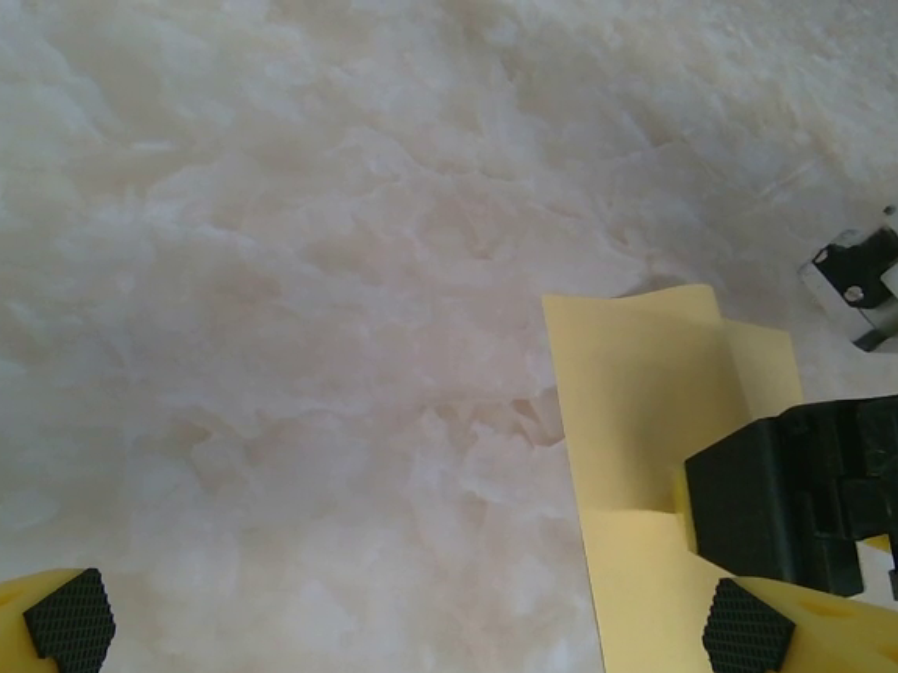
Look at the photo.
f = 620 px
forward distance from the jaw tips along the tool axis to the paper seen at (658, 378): 197 mm
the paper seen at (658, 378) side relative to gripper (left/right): Right
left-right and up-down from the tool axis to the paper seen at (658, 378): Right by 120 mm and down by 57 mm
